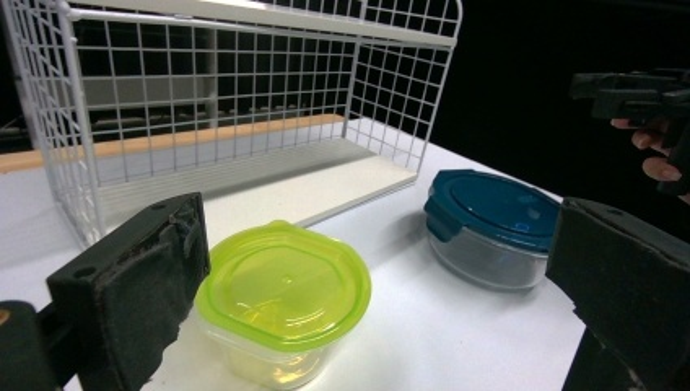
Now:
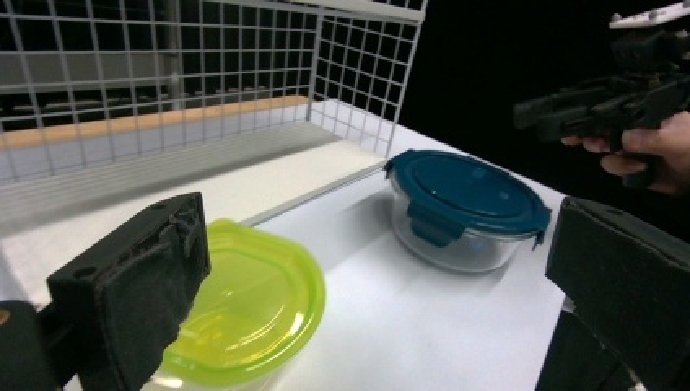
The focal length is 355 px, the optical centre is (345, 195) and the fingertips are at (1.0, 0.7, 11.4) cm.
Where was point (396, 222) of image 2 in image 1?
[430, 234]
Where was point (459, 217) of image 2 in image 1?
[494, 233]
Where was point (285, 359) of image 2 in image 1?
[335, 337]
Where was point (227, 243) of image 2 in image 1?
[284, 240]
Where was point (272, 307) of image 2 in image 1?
[325, 295]
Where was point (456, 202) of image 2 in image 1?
[492, 220]
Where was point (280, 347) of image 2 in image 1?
[331, 328]
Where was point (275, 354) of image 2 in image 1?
[327, 332]
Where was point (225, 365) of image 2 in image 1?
[284, 337]
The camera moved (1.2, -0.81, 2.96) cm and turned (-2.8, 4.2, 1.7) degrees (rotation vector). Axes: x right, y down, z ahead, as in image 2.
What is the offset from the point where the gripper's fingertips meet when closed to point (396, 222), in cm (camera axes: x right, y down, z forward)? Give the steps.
In image 1: (430, 234)
Lens distortion: small
Without the rotation = (430, 234) rotated by (2.8, -4.2, -1.7) degrees = (403, 214)
Disparity in y = 214 - 222 = -8 px, too small to triangulate
Estimated depth: about 35.1 cm
Right of the camera = (x - centre x) * depth / focal length = (396 - 345) * 35.1 / 355 = 5.0 cm
Down from the camera = (y - centre y) * depth / focal length = (222 - 195) * 35.1 / 355 = 2.7 cm
Offset = (right, down, depth) - fingertips = (5.0, 2.7, 35.1) - (1.0, 0.7, 11.4) = (4.0, 2.0, 23.7) cm
Between the fingers? no
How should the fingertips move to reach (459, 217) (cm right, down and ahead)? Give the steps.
In image 1: (494, 233)
Lens distortion: small
Without the rotation = (494, 233) rotated by (2.8, -4.2, -1.7) degrees = (465, 211)
Disparity in x = 465 - 459 = 6 px, too small to triangulate
Estimated depth: about 28.3 cm
Right of the camera = (x - centre x) * depth / focal length = (459 - 345) * 28.3 / 355 = 9.1 cm
Down from the camera = (y - centre y) * depth / focal length = (217 - 195) * 28.3 / 355 = 1.8 cm
Offset = (right, down, depth) - fingertips = (9.1, 1.8, 28.3) - (1.0, 0.7, 11.4) = (8.1, 1.1, 16.9) cm
Between the fingers? no
